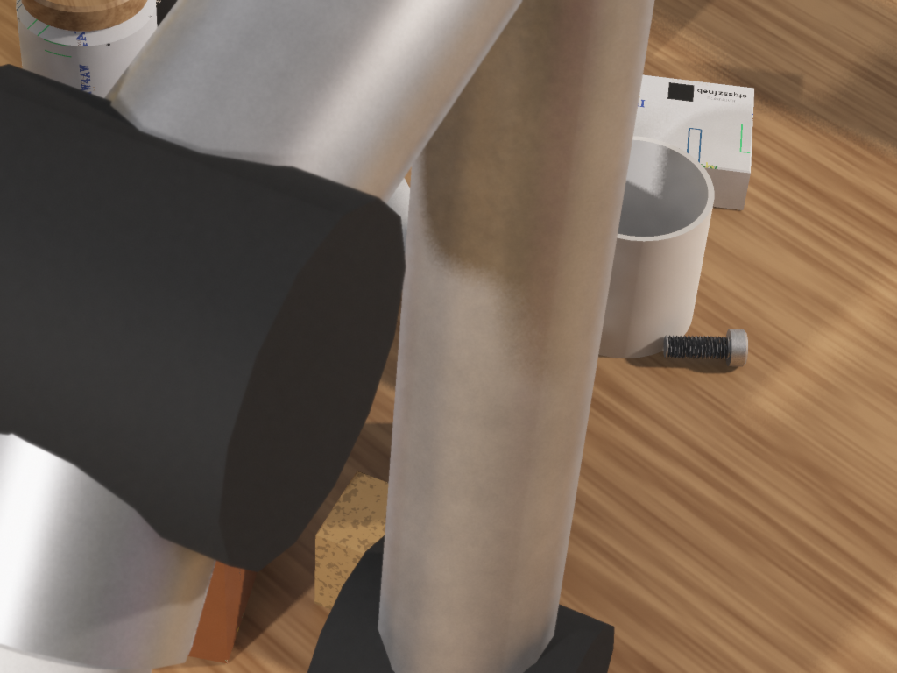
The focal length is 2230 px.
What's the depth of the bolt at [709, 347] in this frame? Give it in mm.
~1107 millimeters
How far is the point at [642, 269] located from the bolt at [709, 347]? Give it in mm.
~62 millimeters
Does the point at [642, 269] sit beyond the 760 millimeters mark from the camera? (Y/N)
Y
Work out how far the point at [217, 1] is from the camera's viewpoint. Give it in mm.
~493 millimeters
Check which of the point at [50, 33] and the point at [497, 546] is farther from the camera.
the point at [50, 33]
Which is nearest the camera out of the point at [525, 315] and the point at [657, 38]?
the point at [525, 315]
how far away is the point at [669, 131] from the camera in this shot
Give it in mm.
~1199 millimeters
